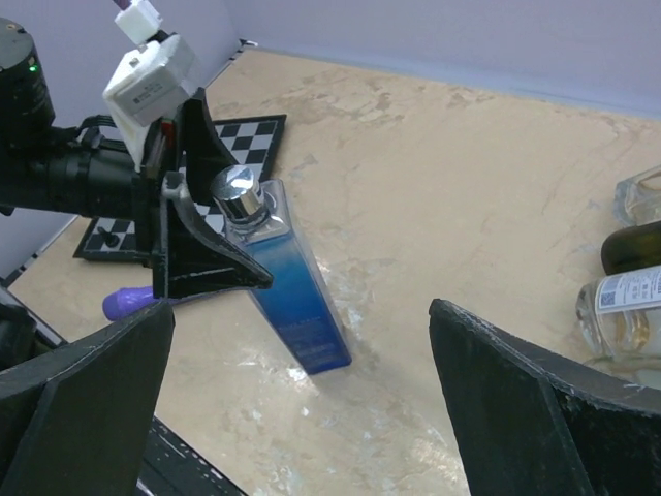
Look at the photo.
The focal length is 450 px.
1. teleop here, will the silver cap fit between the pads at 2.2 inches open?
yes
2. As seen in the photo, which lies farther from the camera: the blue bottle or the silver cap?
blue bottle
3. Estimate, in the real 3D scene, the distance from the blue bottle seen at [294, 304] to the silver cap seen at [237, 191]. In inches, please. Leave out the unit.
5
